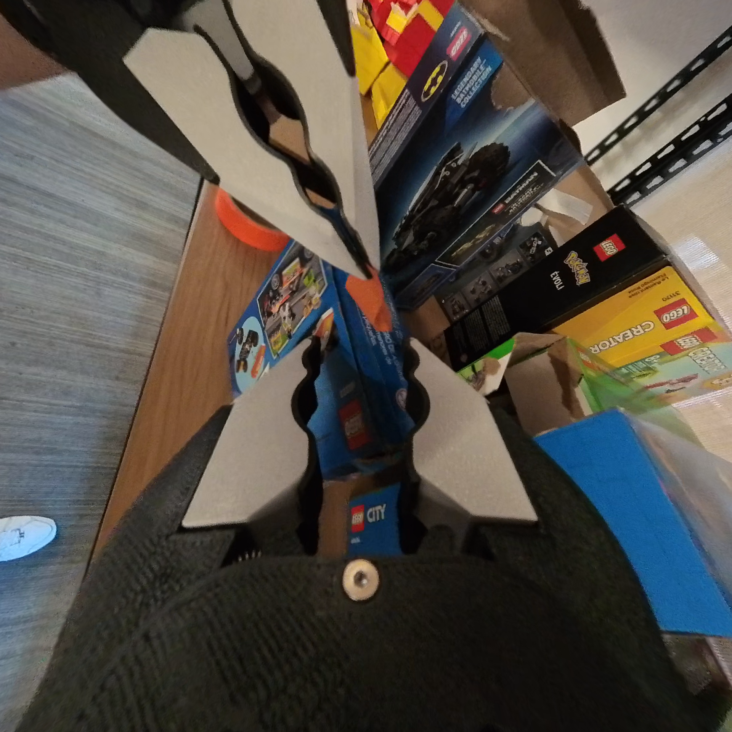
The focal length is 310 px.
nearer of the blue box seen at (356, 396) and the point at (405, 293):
blue box seen at (356, 396)
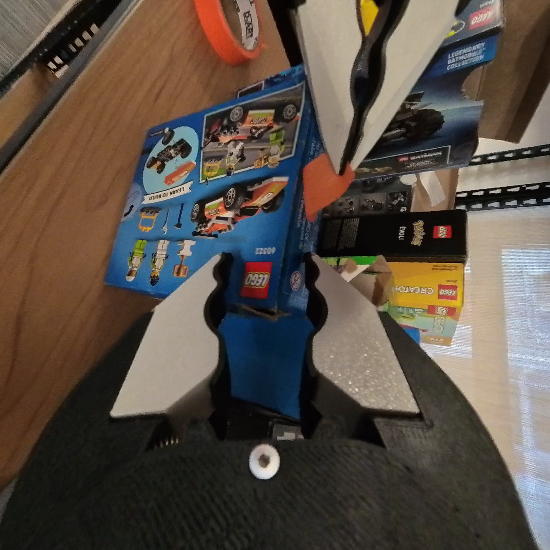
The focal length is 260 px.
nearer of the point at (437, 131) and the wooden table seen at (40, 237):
wooden table seen at (40, 237)
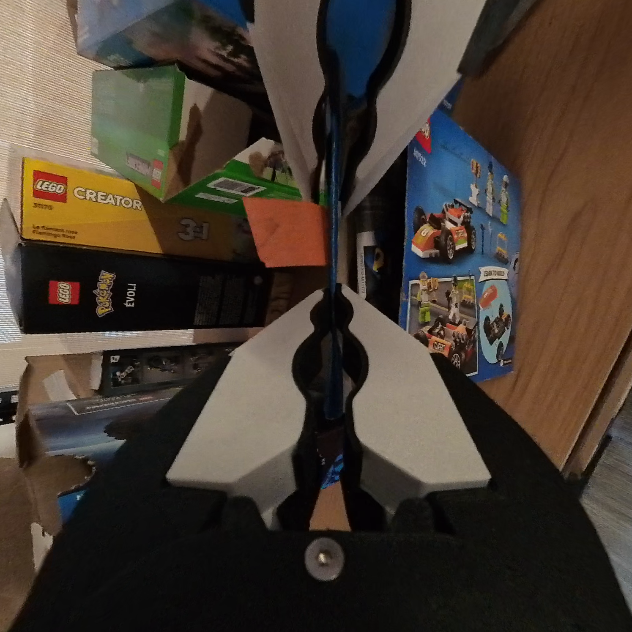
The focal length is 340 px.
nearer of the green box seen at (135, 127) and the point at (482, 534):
point at (482, 534)
